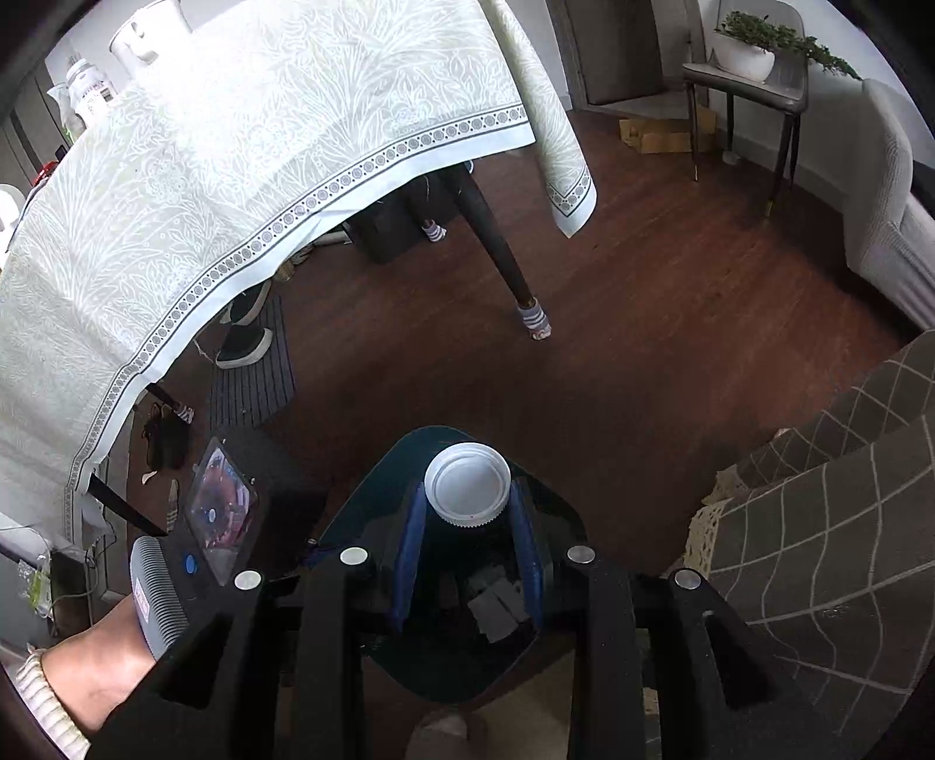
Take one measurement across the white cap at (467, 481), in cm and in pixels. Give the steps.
Actual size ≈ 3.1 cm
Edges: (467, 442), (467, 527)
Size in pixels = 527 - 442 = 85 px
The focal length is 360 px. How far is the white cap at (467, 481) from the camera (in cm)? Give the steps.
Depth = focal length · actual size / size in pixels = 360 · 3.1 / 85 = 13.1 cm
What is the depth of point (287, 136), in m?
0.236
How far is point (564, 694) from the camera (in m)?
0.381
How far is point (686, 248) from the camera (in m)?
0.751
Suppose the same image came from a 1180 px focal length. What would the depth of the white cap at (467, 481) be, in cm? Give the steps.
Depth = focal length · actual size / size in pixels = 1180 · 3.1 / 85 = 43.0 cm
